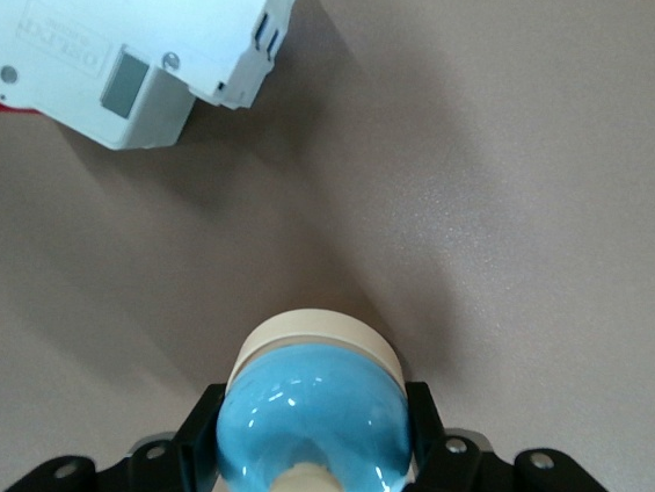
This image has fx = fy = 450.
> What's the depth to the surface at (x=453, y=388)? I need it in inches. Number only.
6.3
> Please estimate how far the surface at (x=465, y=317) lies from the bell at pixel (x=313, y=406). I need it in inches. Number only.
2.5
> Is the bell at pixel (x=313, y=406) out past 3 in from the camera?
yes
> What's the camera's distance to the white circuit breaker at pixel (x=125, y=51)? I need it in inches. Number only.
4.2
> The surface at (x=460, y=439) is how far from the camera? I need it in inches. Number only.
4.4
